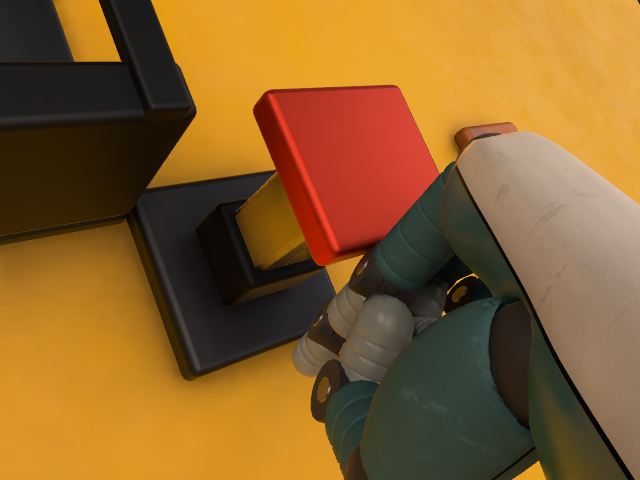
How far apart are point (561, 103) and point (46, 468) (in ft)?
1.521

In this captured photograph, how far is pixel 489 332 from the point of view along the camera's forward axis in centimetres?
9.7

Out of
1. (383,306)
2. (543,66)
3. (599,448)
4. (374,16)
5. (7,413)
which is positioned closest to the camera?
(599,448)

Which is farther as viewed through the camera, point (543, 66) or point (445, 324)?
point (543, 66)

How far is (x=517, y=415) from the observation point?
0.094m

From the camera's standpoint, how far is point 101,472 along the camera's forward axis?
0.662 feet

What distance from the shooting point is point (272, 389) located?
0.815 feet

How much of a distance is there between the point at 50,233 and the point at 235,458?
11.2cm

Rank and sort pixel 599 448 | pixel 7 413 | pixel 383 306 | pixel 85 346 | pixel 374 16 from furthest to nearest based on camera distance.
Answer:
pixel 374 16 → pixel 85 346 → pixel 7 413 → pixel 383 306 → pixel 599 448

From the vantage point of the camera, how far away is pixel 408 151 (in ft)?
0.626

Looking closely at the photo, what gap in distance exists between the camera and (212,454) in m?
0.225

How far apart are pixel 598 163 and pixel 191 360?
0.405 metres

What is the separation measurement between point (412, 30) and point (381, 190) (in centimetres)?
27.5

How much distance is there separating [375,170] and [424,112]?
0.220 metres

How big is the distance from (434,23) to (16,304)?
0.349m

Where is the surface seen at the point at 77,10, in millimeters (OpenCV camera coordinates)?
(-112, -106, 268)

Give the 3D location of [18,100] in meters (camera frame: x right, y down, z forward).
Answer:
(-0.076, -0.035, 0.146)

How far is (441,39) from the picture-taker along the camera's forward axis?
1.406 ft

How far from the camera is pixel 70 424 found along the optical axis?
202 mm

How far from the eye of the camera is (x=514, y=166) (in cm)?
11.8

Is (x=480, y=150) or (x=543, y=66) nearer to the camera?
(x=480, y=150)

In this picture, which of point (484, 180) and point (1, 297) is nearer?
point (484, 180)

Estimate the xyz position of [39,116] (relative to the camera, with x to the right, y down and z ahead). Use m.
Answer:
(-0.071, -0.031, 0.147)
